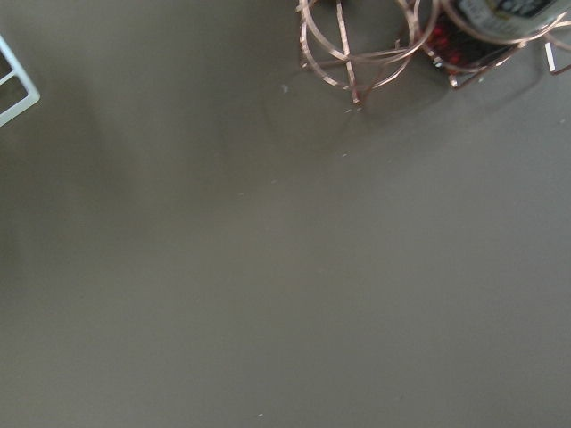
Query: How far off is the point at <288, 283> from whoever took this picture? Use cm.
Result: 38.1 cm
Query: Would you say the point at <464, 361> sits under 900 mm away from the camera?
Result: yep
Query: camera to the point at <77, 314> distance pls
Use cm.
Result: 38.5 cm
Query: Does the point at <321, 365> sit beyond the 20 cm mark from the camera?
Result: yep
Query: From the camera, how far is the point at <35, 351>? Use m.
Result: 0.387 m
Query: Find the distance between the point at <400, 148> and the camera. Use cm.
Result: 37.6 cm
